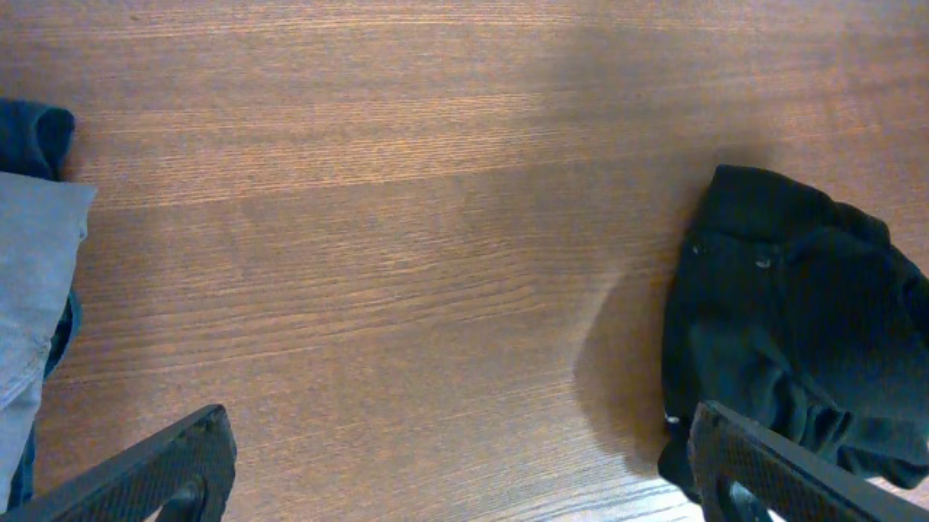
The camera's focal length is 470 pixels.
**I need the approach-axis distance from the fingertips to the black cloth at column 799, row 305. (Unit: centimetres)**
Projected onto the approach axis, the distance from the fingertips to the black cloth at column 799, row 305 comes to 20.1cm.

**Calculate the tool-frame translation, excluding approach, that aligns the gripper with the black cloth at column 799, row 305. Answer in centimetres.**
To center the black cloth at column 799, row 305 on the tool axis, the gripper moves 22.6cm to the right and 9.3cm down.

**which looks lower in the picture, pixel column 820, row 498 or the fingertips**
Pixel column 820, row 498 is lower in the picture.

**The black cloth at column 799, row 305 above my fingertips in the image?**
Yes.

